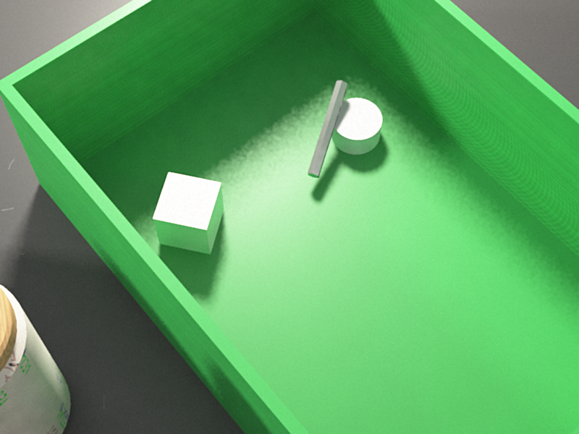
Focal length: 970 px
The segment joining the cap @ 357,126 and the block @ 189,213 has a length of 141 mm.
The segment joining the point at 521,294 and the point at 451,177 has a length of 100 mm.
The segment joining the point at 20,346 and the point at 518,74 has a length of 335 mm.
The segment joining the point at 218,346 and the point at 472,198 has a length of 258 mm.
